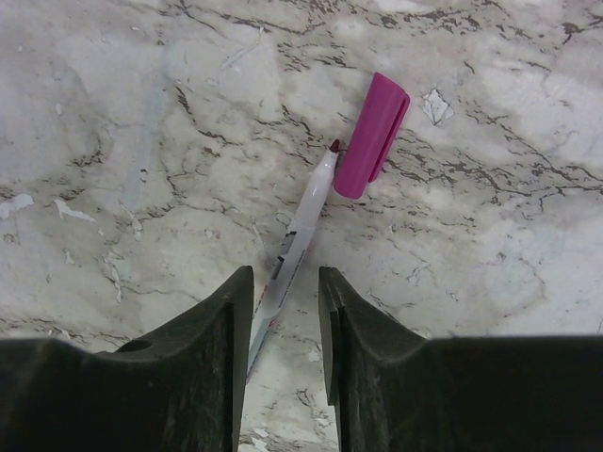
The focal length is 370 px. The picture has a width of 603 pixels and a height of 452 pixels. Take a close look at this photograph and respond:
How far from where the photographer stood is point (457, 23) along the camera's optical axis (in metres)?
0.114

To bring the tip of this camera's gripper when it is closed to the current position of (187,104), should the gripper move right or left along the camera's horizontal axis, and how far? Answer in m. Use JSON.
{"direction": "left", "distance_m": 0.036}

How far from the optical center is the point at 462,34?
0.115m

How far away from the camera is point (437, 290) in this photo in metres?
0.154

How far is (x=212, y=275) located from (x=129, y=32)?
0.100 meters

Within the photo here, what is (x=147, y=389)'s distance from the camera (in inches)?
1.93

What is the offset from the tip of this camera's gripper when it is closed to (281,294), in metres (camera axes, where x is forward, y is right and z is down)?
(0.014, -0.003, 0.011)

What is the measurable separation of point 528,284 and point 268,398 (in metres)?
0.136

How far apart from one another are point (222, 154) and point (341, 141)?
0.046 metres

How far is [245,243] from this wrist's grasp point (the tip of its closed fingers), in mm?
23

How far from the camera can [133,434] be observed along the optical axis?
4.8 centimetres

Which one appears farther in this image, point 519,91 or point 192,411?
point 519,91

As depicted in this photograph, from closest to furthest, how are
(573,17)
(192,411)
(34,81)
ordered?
(192,411), (573,17), (34,81)

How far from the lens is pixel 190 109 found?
0.449 feet

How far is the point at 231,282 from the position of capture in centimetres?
12.3

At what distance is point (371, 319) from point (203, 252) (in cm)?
9.5

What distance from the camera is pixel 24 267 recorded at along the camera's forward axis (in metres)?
0.181

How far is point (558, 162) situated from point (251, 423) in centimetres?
19.4

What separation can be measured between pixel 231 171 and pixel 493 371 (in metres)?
0.126

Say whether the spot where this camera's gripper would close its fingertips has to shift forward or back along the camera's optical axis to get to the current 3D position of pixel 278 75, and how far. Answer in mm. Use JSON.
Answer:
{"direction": "back", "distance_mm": 21}

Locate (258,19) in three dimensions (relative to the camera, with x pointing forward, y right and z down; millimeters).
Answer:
(121, -15, -69)

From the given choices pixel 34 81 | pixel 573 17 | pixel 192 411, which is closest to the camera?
pixel 192 411

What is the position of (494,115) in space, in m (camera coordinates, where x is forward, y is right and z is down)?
(0.124, 0.064, -0.038)

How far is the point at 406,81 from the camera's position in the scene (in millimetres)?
123

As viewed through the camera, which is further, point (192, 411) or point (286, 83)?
point (286, 83)

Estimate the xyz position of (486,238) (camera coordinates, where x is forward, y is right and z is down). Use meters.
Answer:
(0.142, 0.071, 0.004)

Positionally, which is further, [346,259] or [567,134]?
[346,259]
